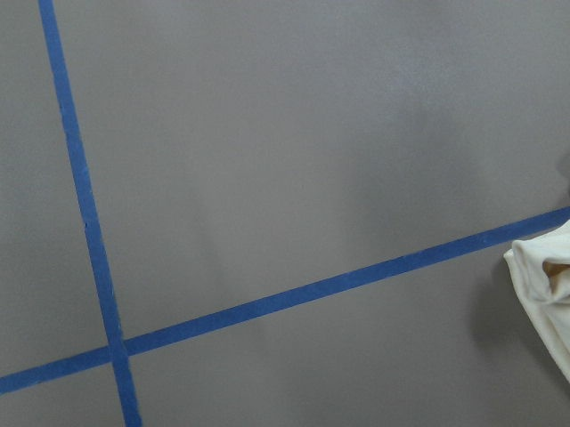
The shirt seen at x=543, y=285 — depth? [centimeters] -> roughly 24.6 cm
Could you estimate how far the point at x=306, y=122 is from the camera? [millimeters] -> roughly 276 mm
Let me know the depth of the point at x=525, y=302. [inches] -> roughly 9.9 in
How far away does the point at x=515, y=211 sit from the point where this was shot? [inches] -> roughly 10.4 in
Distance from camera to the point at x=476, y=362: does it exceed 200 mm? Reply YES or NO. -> YES
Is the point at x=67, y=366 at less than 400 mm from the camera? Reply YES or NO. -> YES
